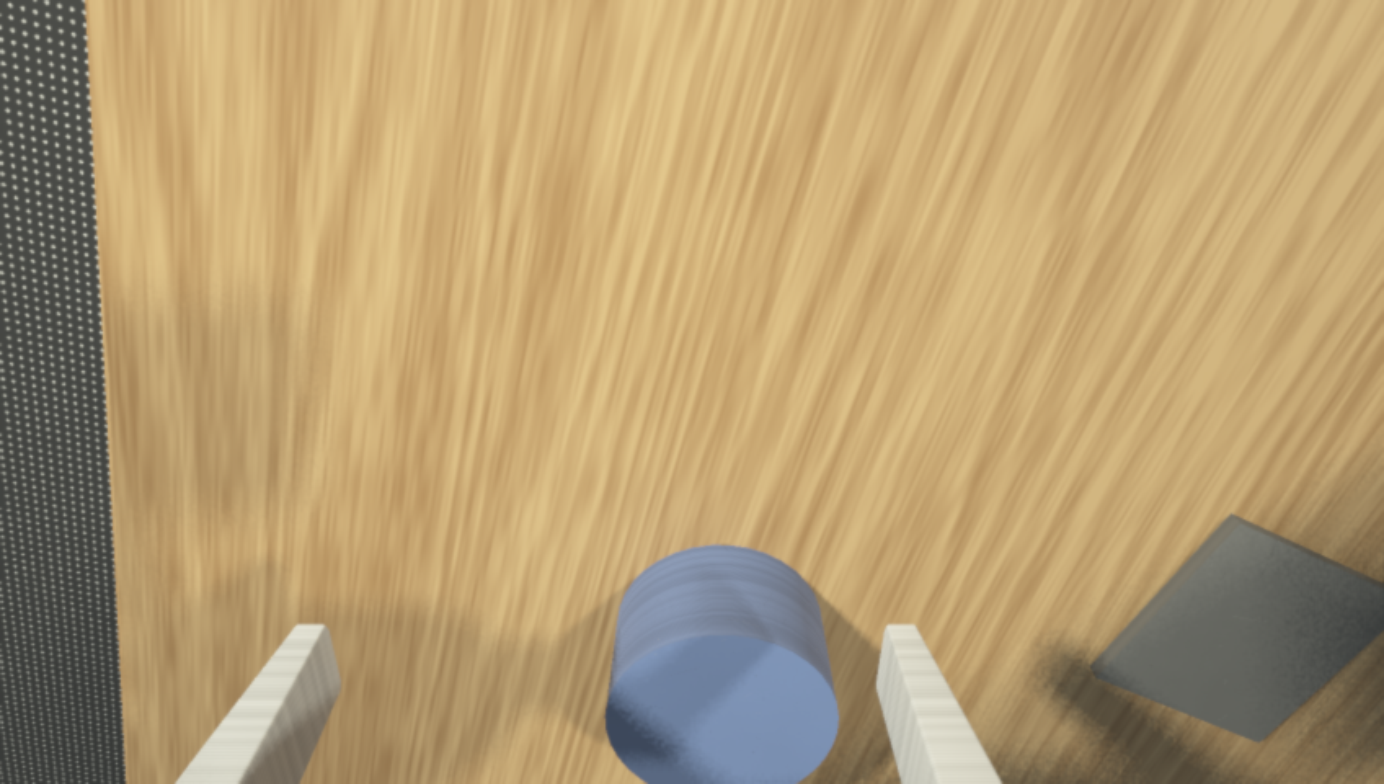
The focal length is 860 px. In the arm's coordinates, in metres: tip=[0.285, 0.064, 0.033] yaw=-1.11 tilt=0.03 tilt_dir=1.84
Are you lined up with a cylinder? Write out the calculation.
Cylinder: at (720, 672)
Where the gripper would land: (636, 457)
Offset right in the picture ≈ 0.019 m
Offset up in the picture ≈ -0.034 m
Picture right, in the arm's axes = (cos(yaw), sin(yaw)) = (cos(-1.11), sin(-1.11)) = (0.445, -0.896)
Picture up, in the arm's axes = (-sin(yaw), cos(yaw)) = (0.896, 0.445)
Move = offset right · picture right + offset up · picture up = 0.019 · (0.445, -0.896) + (-0.034) · (0.896, 0.445) = (-0.022, -0.032) m
Goal = tip + move = (0.285, 0.064) + (-0.022, -0.032) = (0.263, 0.032) m
Distance to move = √((-0.022)² + (-0.032)²) = 0.039 m
Lined up (within 0.02 m)? 0.039 ≥ 0.02, so no
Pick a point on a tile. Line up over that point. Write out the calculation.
Tile: at (1246, 631)
Where the gripper would land: (636, 457)
Offset right in the picture ≈ 0.149 m
Offset up in the picture ≈ -0.045 m
Picture right, in the arm's axes = (cos(yaw), sin(yaw)) = (cos(-1.11), sin(-1.11)) = (0.445, -0.896)
Picture up, in the arm's axes = (-sin(yaw), cos(yaw)) = (0.896, 0.445)
Move = offset right · picture right + offset up · picture up = 0.149 · (0.445, -0.896) + (-0.045) · (0.896, 0.445) = (0.026, -0.154) m
Goal = tip + move = (0.285, 0.064) + (0.026, -0.154) = (0.311, -0.090) m
Distance to move = √(0.026² + (-0.154)²) = 0.156 m
Lined up before the move (within 0.02 m)? 0.156 ≥ 0.02, so no
